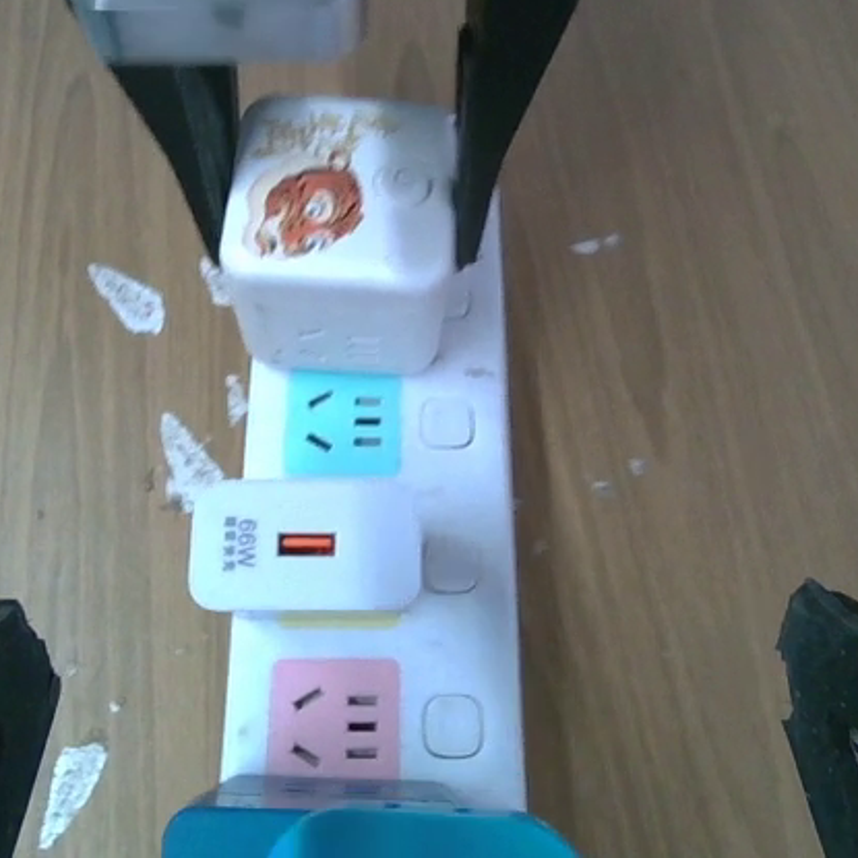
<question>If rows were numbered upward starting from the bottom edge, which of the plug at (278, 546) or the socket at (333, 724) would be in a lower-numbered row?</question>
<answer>the socket</answer>
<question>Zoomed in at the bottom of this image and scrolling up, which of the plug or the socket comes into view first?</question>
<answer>the socket</answer>
